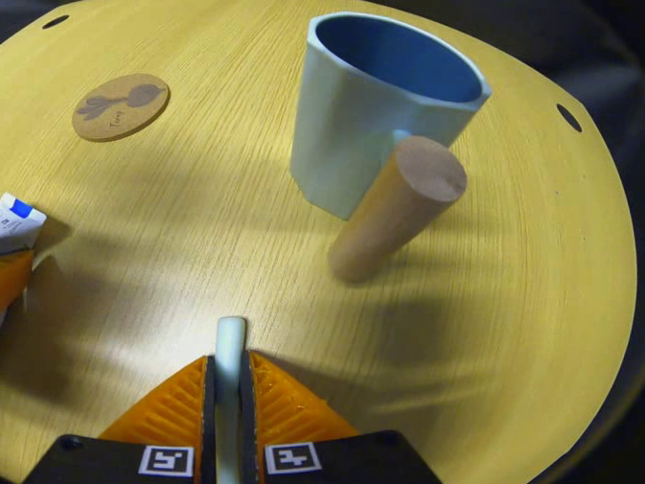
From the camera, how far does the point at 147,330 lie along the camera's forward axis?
0.133 metres

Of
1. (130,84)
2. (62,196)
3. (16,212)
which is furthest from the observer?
(130,84)

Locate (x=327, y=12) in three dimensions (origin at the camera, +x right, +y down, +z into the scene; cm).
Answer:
(3.8, -32.6, 29.2)

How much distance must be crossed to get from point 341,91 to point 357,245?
63 mm

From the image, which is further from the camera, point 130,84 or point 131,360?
point 130,84

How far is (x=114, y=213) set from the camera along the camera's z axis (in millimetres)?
151

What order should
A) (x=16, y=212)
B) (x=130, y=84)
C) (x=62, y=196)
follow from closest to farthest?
(x=16, y=212) → (x=62, y=196) → (x=130, y=84)

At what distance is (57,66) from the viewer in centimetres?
19.0

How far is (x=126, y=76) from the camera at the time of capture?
19.1 centimetres

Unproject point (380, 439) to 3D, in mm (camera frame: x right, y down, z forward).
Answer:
(22, 64, 72)

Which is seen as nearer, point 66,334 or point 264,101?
point 66,334

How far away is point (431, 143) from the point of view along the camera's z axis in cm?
8.0

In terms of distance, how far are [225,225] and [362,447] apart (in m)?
0.139

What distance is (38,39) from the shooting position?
211 millimetres

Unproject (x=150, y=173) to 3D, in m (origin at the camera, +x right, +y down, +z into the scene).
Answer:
(-0.104, -0.049, 0.165)

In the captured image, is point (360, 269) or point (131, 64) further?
point (131, 64)

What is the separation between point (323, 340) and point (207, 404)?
7.3 cm

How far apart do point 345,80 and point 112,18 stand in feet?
1.400

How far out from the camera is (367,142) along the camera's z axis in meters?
0.110

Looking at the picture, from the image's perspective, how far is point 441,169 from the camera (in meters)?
0.077

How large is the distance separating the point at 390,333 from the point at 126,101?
0.261 meters

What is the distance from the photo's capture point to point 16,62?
0.611 feet

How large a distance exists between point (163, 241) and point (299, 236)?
7.6 centimetres
